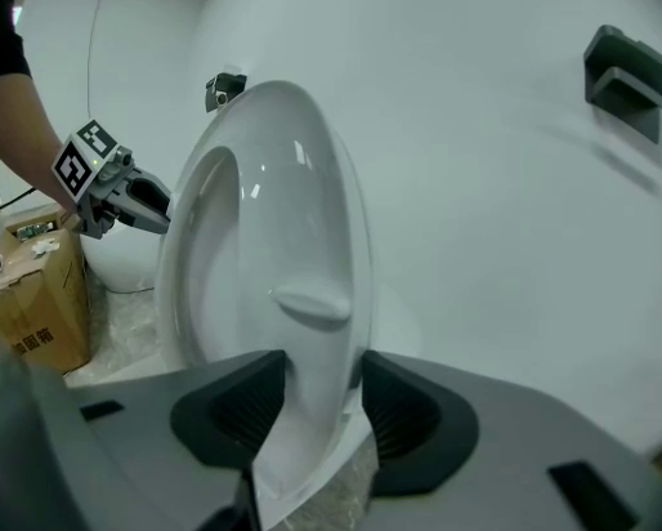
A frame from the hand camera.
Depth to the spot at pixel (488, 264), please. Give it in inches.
The camera is 11.7 inches from the spot at pixel (488, 264).
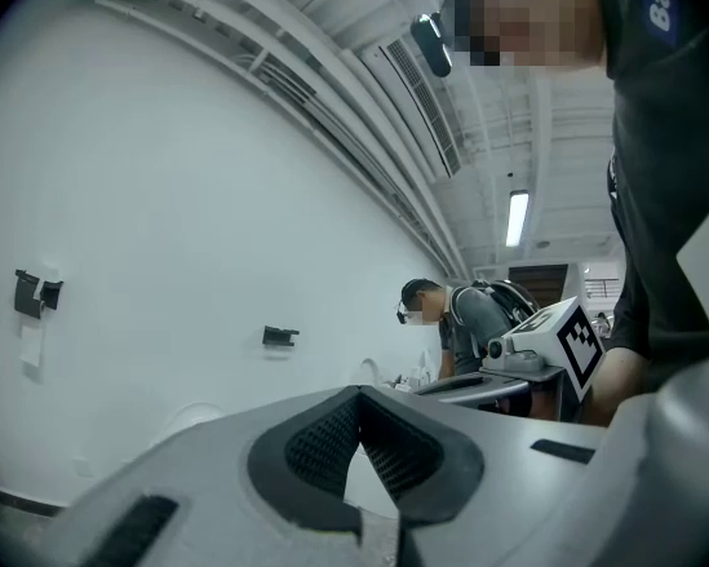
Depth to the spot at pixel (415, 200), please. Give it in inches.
The camera is 77.7 inches from the spot at pixel (415, 200).
